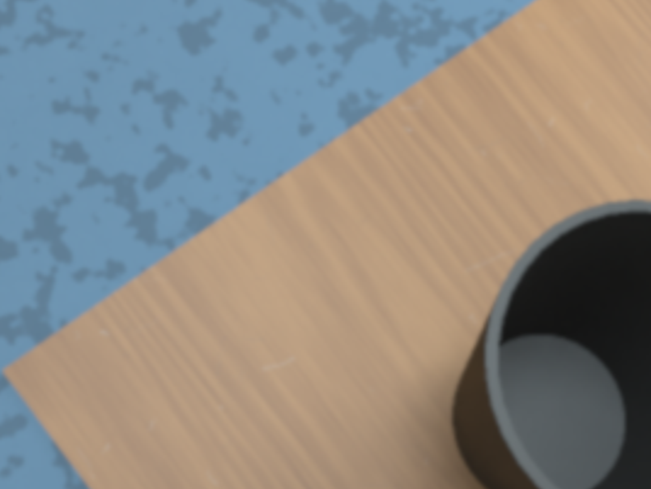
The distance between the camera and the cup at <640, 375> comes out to 38 cm.
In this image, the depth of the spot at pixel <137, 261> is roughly 40 cm.
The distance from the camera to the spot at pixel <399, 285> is 40 cm.
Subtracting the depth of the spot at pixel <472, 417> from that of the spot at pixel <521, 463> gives -5 cm.
